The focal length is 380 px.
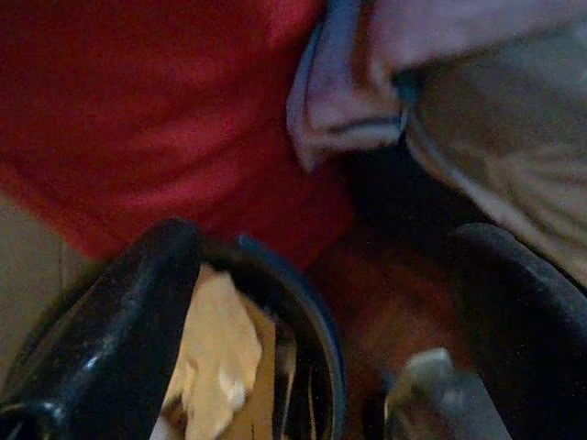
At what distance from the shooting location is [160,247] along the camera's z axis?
7.8cm

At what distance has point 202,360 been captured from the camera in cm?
38.5

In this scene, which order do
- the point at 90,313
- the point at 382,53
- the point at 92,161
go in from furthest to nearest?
1. the point at 382,53
2. the point at 92,161
3. the point at 90,313

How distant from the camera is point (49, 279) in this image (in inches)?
13.38

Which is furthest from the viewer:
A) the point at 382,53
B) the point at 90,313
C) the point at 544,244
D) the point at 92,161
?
the point at 544,244

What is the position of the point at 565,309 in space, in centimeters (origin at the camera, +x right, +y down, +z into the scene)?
(4.4, 1.5, 6.2)

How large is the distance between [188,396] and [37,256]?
203 millimetres

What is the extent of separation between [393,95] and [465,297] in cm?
23.9

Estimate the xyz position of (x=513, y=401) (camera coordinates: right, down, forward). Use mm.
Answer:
(42, 36, 73)

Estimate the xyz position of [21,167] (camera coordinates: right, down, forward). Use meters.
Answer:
(-0.149, -0.028, 0.198)

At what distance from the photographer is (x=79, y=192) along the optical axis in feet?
0.752

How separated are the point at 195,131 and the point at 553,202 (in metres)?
0.276

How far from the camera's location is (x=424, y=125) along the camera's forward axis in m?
0.334

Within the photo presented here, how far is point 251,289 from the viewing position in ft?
1.149

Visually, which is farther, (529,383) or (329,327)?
(329,327)

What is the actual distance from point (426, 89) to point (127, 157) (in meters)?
0.234

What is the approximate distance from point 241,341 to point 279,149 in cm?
19.1

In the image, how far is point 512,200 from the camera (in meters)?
0.315

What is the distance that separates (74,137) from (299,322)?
23.0 cm

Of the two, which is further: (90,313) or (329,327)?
(329,327)

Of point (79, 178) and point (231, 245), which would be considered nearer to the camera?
point (79, 178)

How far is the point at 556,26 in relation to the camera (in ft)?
0.712

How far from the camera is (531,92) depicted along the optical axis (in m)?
0.245
